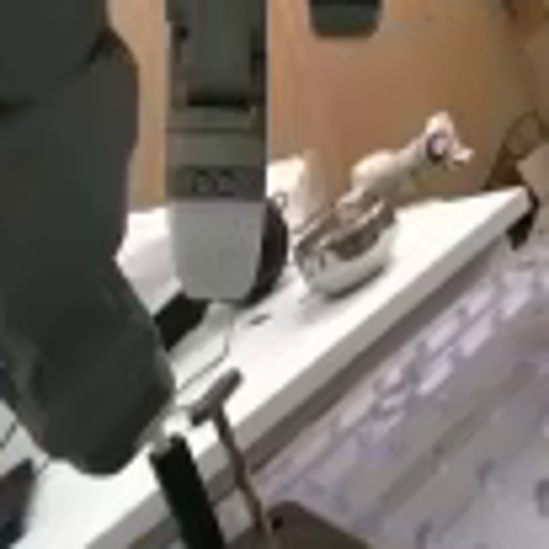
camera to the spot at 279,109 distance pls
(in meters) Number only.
2.72
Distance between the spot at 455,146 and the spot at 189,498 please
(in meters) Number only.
2.65
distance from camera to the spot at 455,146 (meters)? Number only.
2.73
